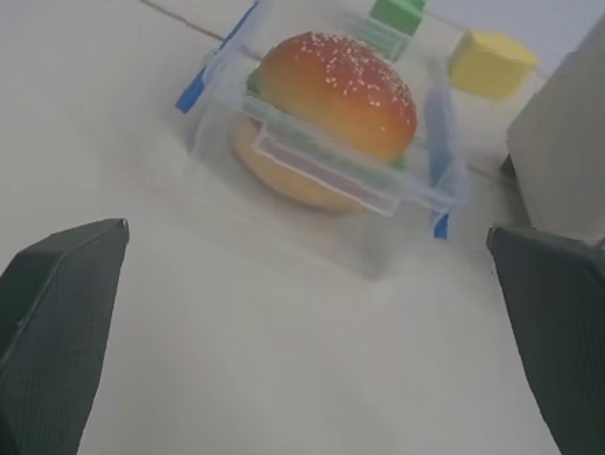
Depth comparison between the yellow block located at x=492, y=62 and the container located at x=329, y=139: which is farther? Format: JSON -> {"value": "yellow block"}
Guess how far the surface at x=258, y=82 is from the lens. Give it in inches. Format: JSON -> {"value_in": 11.3}
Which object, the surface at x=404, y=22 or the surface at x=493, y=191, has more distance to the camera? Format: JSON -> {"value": "surface at x=404, y=22"}
